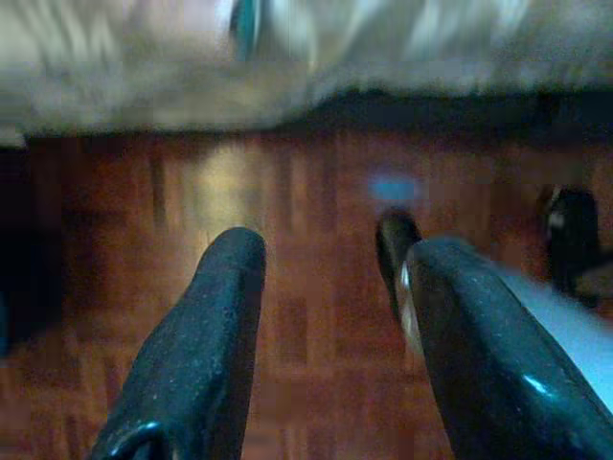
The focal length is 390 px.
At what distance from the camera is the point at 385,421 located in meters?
0.721

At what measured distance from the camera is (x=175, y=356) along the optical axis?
0.057 metres

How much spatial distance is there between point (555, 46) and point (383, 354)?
557mm

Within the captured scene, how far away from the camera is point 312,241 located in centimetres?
66.4

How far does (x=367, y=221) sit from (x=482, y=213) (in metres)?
0.191

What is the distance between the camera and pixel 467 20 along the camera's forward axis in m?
0.232

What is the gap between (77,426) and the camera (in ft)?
2.637

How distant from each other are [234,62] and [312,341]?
535 millimetres

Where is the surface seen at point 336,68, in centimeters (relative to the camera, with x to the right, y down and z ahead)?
(1.9, -11.9, 28.1)

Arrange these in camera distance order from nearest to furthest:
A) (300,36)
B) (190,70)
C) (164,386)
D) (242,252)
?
1. (164,386)
2. (242,252)
3. (300,36)
4. (190,70)

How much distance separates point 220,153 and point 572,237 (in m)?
0.587

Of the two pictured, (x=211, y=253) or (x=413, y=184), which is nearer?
(x=211, y=253)

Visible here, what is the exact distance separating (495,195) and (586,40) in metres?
0.405

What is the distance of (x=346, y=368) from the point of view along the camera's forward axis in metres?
0.703

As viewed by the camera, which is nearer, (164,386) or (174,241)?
(164,386)

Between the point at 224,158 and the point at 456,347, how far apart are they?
61.8cm

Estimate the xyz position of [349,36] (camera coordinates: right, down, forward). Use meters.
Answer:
(0.025, -0.124, 0.244)

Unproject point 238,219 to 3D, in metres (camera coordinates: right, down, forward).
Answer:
(-0.125, -0.019, 0.668)

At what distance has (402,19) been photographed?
0.233 metres

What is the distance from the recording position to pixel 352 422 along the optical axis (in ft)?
2.385

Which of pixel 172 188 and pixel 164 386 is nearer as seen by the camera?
pixel 164 386

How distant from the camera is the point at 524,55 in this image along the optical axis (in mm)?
273

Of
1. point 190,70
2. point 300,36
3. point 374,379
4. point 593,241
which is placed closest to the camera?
point 300,36
